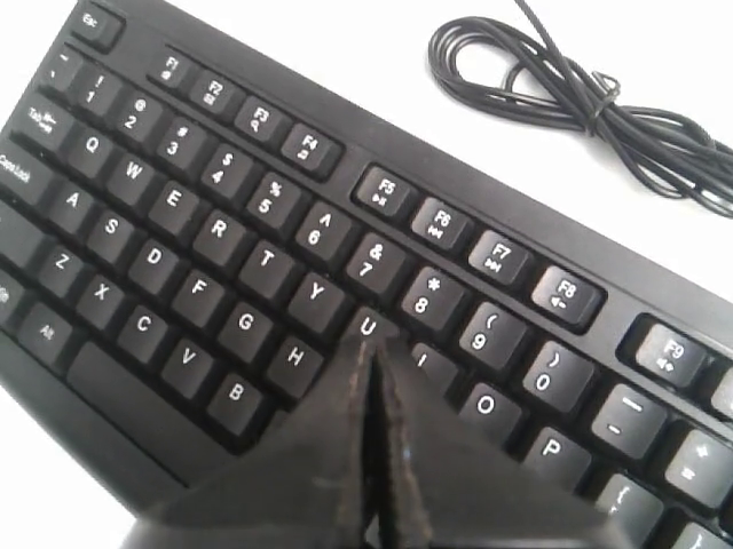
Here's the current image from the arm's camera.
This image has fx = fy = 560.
State the gripper-frame displacement from the fingertips to the keyboard near (212, 220). (Unit: cm) Just the number. Positive means right and down and forward.
(-4.9, -2.1, 7.0)
